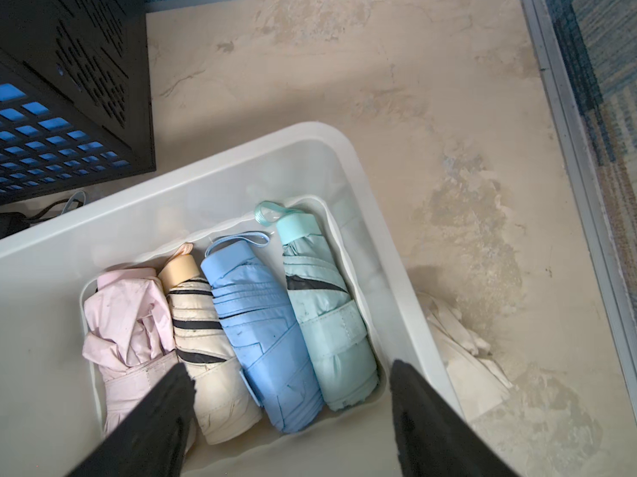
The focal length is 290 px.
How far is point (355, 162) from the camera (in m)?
0.183
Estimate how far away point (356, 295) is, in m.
0.266
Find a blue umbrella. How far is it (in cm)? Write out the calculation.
Location: (251, 301)
Endpoints: (231, 344), (296, 321)
Span in pixels = sqrt((296 - 231)**2 + (344 - 321)**2) = 69 px
Real span ~ 6.0 cm
Depth = focal length * real span / span in pixels = 290 * 6.0 / 69 = 25.2 cm
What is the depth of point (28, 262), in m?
0.214
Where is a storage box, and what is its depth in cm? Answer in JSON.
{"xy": [15, 405], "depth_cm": 21.5}
